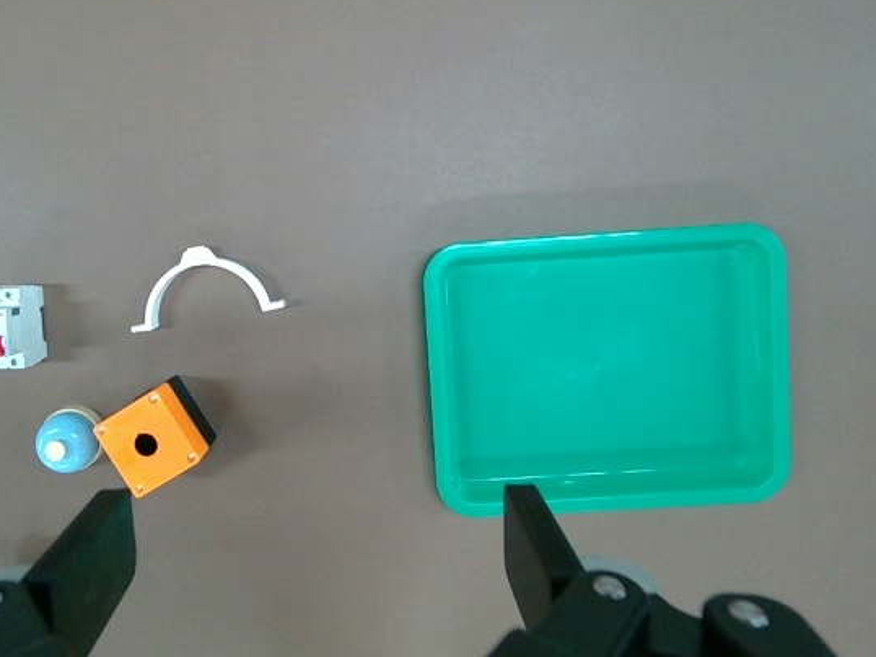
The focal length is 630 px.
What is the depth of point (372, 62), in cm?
59.9
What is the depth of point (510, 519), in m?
0.14
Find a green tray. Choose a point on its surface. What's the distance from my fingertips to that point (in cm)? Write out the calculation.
Where the fingertips would meet: at (319, 498), depth ≈ 16.4 cm
Green tray: at (608, 367), depth ≈ 61.1 cm
Forward = object depth - fingertip depth = 61.1 - 16.4 = 44.7 cm
Right of the fingertips ≈ 25.2 cm
Down from the fingertips ≈ 3.7 cm
Distance = √(forward² + right² + down²) = √(44.7² + 25.2² + 3.7²) = 51.4 cm
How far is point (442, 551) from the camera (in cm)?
63.3
